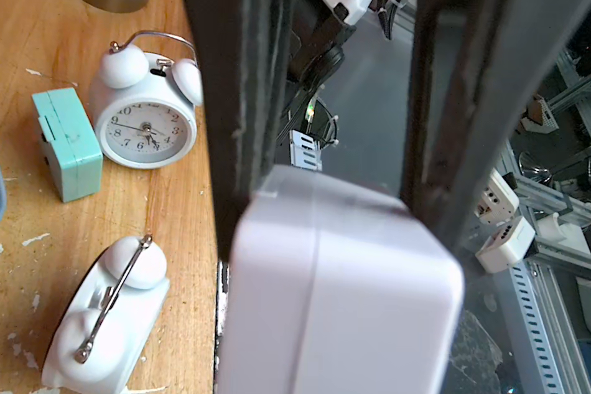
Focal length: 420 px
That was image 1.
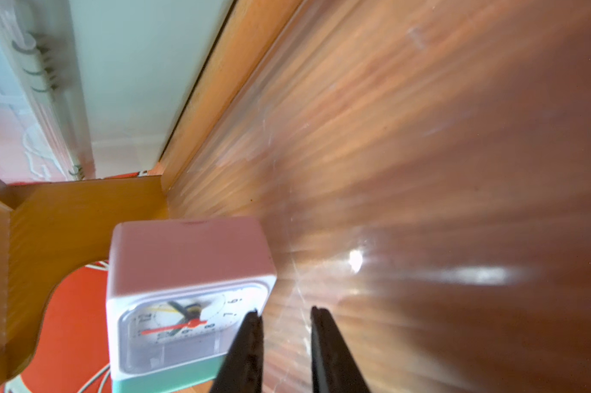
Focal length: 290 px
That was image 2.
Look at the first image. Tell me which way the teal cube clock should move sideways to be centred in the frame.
Right
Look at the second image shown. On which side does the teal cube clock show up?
Left
